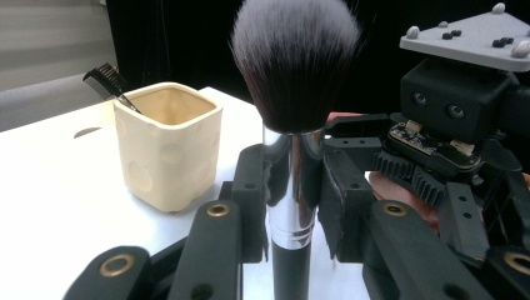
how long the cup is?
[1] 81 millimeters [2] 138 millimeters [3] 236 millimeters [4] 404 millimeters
2
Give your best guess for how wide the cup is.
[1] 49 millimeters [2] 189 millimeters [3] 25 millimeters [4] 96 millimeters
4
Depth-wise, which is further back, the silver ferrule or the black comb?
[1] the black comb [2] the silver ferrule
1
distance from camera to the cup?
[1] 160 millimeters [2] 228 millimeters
2
